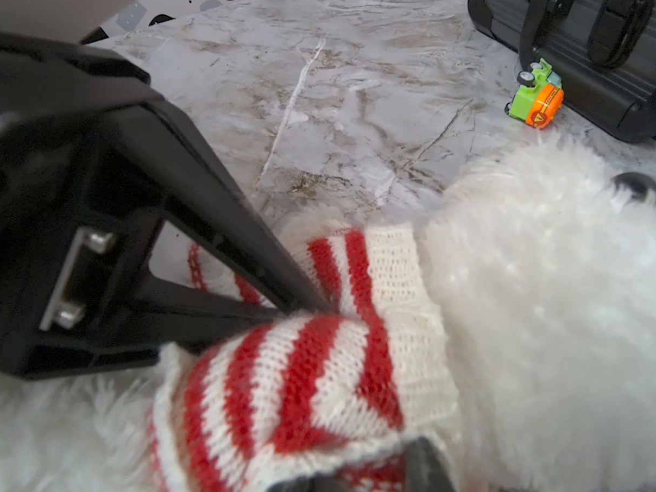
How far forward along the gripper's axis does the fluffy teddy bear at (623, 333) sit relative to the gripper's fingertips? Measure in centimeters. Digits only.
2.2
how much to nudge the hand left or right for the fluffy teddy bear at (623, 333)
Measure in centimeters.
7.9 right
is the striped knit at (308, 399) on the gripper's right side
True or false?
false
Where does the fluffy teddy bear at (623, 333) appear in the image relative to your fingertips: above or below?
above
